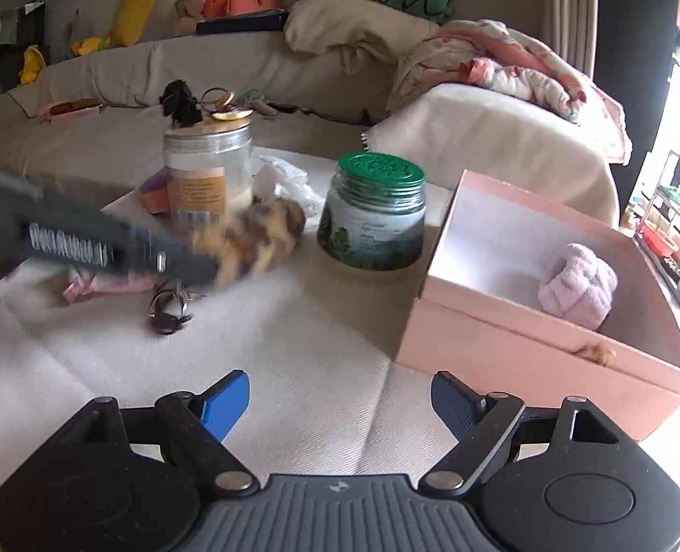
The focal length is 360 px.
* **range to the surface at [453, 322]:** 18 cm.
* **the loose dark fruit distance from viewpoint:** Not in the image.
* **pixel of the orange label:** [207, 174]
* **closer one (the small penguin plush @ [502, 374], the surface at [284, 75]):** Not in this picture.
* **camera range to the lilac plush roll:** 22 cm.
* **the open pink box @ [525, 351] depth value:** 17 cm.
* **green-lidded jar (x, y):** [373, 212]
